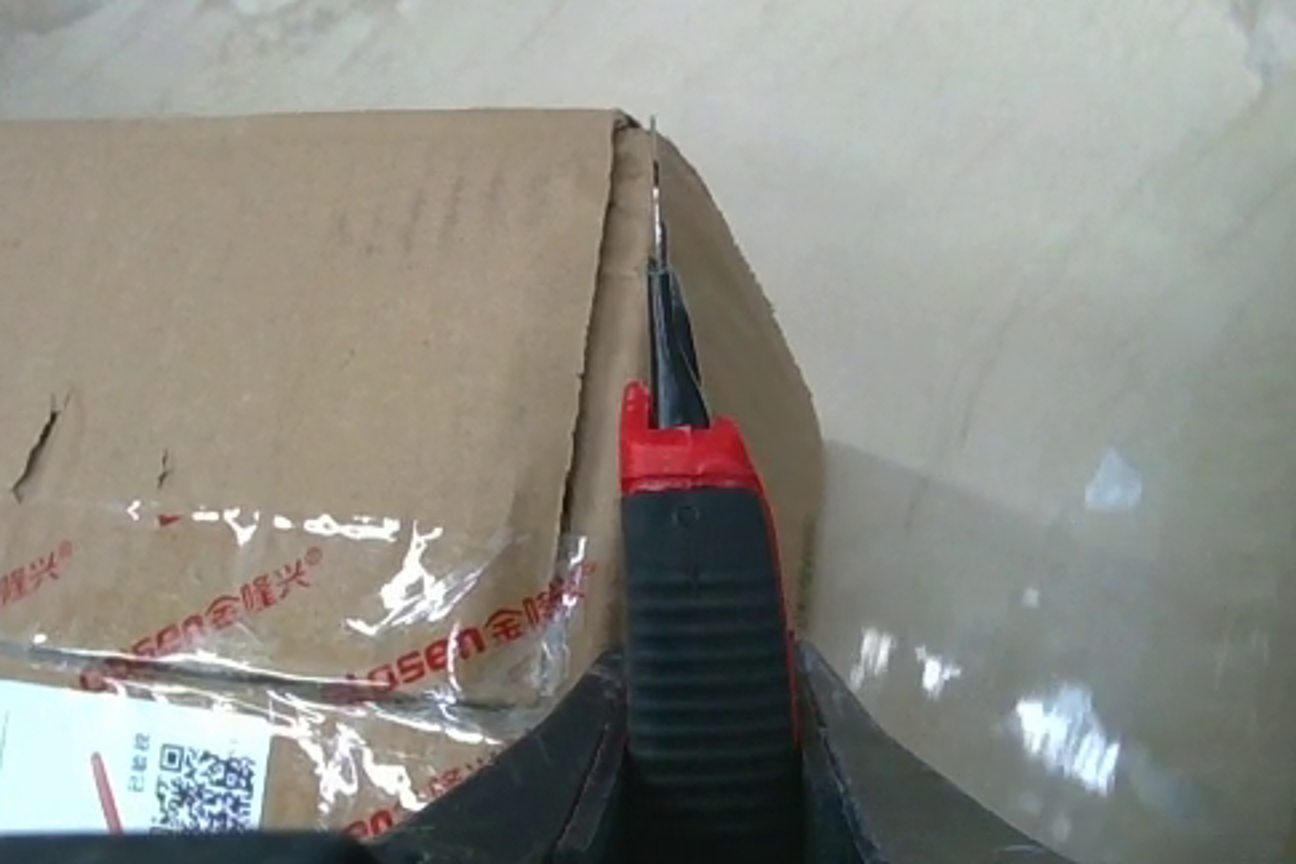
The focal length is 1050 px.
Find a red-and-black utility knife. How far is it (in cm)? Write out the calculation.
Position in the image: (710, 665)
Edge pixels: (624, 637), (789, 632)
Apparent span = √((789 − 624)² + (637 − 632)²) = 165 px
Actual span ≈ 1.7 cm
Distance = focal length × actual span / apparent span = 1050 × 1.7 / 165 = 10.8 cm
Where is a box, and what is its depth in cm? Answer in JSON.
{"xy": [236, 433], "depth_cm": 16.4}
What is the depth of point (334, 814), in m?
0.151
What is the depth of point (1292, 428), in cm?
30.7
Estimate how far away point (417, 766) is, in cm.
14.9
